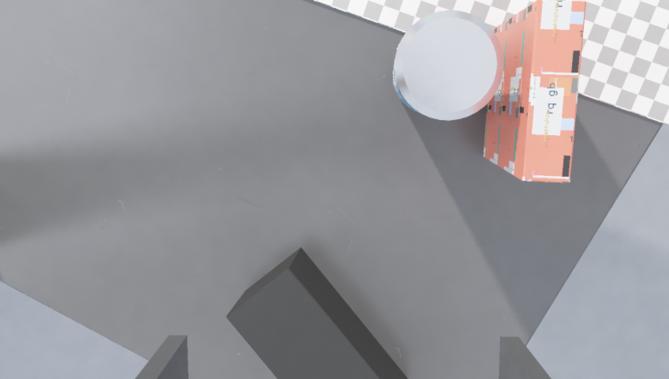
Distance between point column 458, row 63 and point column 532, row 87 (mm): 38
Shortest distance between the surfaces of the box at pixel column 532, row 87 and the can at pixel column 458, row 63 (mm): 13
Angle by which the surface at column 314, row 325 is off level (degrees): 0
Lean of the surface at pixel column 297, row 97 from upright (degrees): 90
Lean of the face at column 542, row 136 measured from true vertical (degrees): 90
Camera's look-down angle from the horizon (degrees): 80
